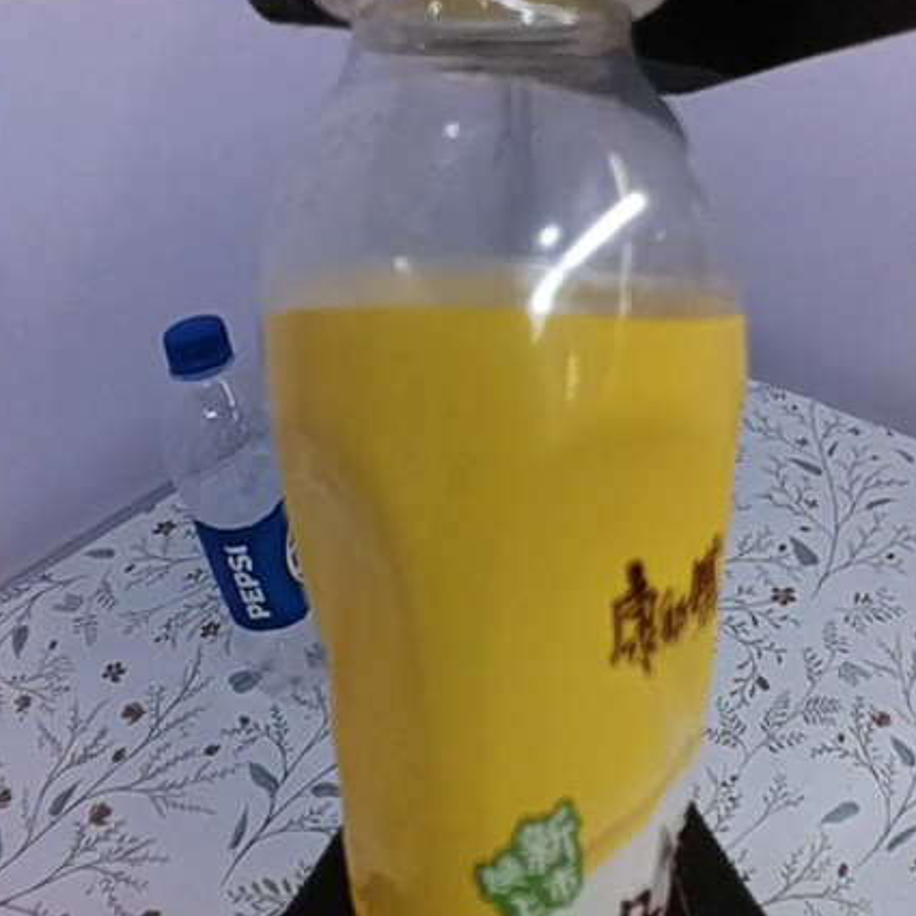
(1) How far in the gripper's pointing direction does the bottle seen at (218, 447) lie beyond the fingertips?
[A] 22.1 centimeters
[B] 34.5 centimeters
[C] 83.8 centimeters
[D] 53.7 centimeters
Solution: A
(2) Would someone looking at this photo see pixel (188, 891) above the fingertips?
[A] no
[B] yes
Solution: A
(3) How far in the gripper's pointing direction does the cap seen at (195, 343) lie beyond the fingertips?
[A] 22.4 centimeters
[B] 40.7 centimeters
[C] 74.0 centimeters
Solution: A
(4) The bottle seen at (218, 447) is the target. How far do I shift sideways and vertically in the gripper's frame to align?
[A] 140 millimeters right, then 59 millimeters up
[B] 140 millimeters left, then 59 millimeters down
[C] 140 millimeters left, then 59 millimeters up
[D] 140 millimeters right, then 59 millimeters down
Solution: B
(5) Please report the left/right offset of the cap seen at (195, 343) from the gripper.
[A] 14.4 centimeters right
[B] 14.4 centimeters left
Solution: B
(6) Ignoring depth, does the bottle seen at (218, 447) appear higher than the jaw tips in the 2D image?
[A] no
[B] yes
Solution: B
